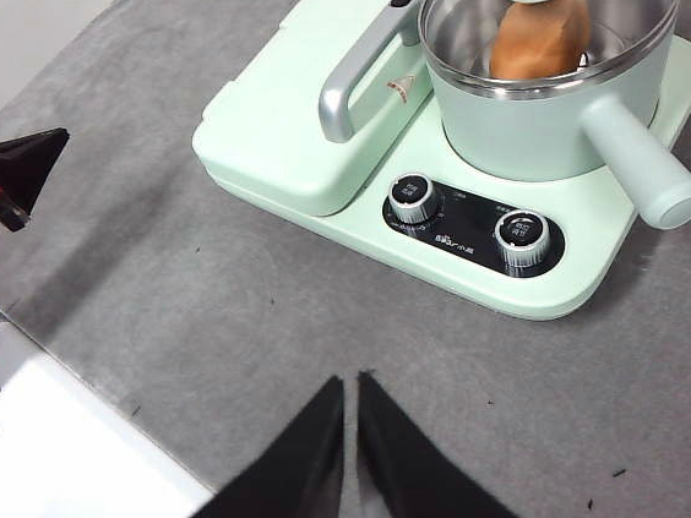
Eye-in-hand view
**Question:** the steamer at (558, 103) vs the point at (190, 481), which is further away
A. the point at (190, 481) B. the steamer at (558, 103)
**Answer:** A

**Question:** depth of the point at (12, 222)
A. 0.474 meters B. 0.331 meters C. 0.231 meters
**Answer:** A

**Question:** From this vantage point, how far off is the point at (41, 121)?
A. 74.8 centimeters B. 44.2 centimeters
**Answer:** A

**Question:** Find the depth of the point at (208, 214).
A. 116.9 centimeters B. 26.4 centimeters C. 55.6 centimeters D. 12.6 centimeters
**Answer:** C

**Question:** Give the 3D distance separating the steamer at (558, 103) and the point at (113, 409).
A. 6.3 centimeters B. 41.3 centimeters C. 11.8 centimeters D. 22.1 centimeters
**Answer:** B

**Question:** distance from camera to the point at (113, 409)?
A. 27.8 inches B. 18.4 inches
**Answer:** B

